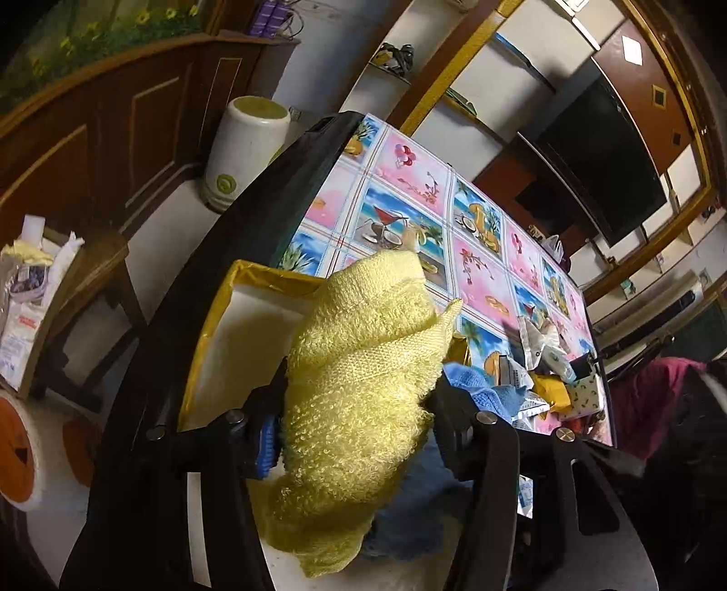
How far into the scene is the gold-rimmed box at (255, 273), counting from the camera? Measure in centimeters. Roughly is fine. Write numbers in words. Answer: sixteen centimetres
quick q: the point at (290, 466) farther from cam than the point at (375, 220)? Answer: no
Looking from the camera, how much further away is the point at (187, 185) than the yellow towel at (364, 364)? Measure in centimeters. Roughly is fine. Write numbers in words. Answer: ninety-eight centimetres
With the point at (324, 479) as zero, what's the depth of the point at (347, 222)? Measure in centimeters. Roughly is fine. Write numbers in words. Answer: twenty-two centimetres
How far is the point at (428, 203) from where the picture was taken? Measure in centimeters. Roughly is fine. Write numbers in words. Answer: thirty-nine centimetres
So how far is the yellow towel at (364, 364) from the gold-rimmed box at (255, 273)? Measure in centimeters. Roughly is fine. Write numbers in words. Answer: ten centimetres
